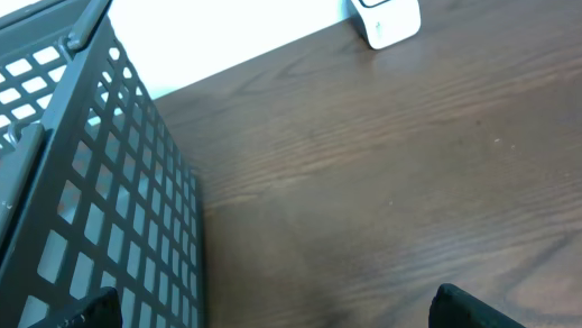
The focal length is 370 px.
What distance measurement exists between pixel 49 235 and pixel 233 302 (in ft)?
0.82

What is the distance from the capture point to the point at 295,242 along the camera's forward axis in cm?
41.2

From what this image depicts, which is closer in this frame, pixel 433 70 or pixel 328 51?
pixel 433 70

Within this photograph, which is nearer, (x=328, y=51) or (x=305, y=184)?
(x=305, y=184)

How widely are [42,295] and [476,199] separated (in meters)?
0.38

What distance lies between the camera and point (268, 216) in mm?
445

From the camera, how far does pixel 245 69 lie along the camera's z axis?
0.69m

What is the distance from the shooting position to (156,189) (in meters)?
0.32

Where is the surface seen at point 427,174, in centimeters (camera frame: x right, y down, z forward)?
(15.5, 1.2, 42.2)

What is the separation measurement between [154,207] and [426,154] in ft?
1.03

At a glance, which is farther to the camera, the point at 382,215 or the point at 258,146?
the point at 258,146

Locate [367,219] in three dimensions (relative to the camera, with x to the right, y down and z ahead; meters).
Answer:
(0.084, 0.062, 0.406)

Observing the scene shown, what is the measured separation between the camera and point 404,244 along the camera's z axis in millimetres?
376

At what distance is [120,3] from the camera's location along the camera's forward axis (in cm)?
60.1

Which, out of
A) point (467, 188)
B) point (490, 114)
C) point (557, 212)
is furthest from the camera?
point (490, 114)

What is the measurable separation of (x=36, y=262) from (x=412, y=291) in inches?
12.03

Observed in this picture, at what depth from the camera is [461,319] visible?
0.08 metres

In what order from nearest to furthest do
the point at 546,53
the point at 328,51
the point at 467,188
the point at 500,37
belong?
the point at 467,188
the point at 546,53
the point at 500,37
the point at 328,51

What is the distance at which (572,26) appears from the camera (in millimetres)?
515

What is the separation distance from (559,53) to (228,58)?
1.708ft

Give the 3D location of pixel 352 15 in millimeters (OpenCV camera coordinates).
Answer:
(107, -260, 649)

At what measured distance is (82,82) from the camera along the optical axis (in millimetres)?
227

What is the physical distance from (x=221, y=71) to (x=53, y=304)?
61.4cm
